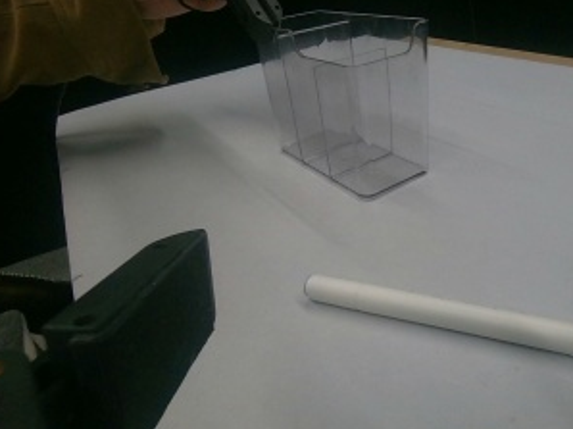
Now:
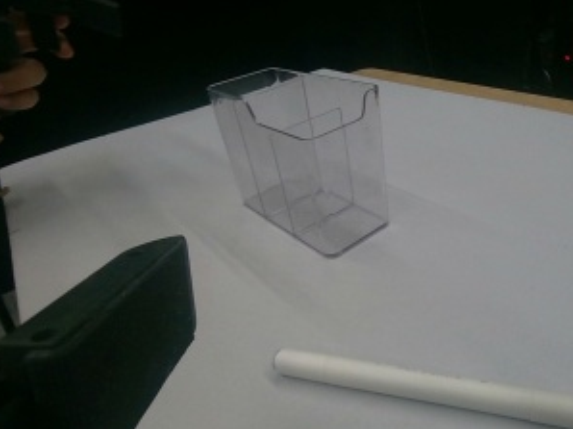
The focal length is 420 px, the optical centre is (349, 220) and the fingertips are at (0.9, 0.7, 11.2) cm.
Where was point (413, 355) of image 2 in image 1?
[447, 290]
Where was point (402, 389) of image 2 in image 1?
[435, 317]
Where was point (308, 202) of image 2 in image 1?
[348, 150]
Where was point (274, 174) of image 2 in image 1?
[316, 116]
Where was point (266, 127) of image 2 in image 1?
[309, 59]
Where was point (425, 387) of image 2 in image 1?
[459, 316]
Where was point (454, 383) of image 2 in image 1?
[489, 313]
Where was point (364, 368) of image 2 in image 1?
[396, 295]
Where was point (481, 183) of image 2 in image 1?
[528, 138]
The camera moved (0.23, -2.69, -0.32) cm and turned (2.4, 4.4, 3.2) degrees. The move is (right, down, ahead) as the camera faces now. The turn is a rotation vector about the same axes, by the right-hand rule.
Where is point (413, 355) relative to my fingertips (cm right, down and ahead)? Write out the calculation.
Same point in image 1: (447, 290)
Lens distortion: small
Without the rotation = (447, 290) rotated by (-2.4, -4.4, -3.2) degrees = (418, 302)
Shift in y = 302 − 355 = -53 px
Pixels from centre = 302 − 220 = 82 px
Depth = (focal length × move down − pixels from centre × move ahead) ÷ shift = (420 × (-2.69) − 82 × (-0.32)) ÷ (-53) = (-1129.8 − (-26.24)) ÷ (-53) = -1103.56 ÷ (-53) = 20.8 cm
Right of the camera = (x − centre x) × depth ÷ focal length = (413 − 349) × 20.8 ÷ 420 = 3.2 cm
Down from the camera = (y − centre y) × depth ÷ focal length = (355 − 220) × 20.8 ÷ 420 = 6.7 cm
Offset = (right, down, depth) − fingertips = (3.2, 6.7, 20.8) − (0.9, 0.7, 11.2) = (2.3, 6.0, 9.6) cm
Between the fingers? no
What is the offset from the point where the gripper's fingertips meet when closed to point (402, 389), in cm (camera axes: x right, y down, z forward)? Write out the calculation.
Same point in image 1: (435, 317)
Lens distortion: small
Without the rotation = (435, 317) rotated by (-2.4, -4.4, -3.2) degrees = (408, 330)
Shift in y = 330 − 389 = -59 px
Pixels from centre = 330 − 220 = 110 px
Depth = (focal length × move down − pixels from centre × move ahead) ÷ shift = (420 × (-2.69) − 110 × (-0.32)) ÷ (-59) = (-1129.8 − (-35.2)) ÷ (-59) = -1094.6 ÷ (-59) = 18.6 cm
Right of the camera = (x − centre x) × depth ÷ focal length = (402 − 349) × 18.6 ÷ 420 = 2.3 cm
Down from the camera = (y − centre y) × depth ÷ focal length = (389 − 220) × 18.6 ÷ 420 = 7.5 cm
Offset = (right, down, depth) − fingertips = (2.3, 7.5, 18.6) − (0.9, 0.7, 11.2) = (1.4, 6.8, 7.4) cm
Between the fingers? no
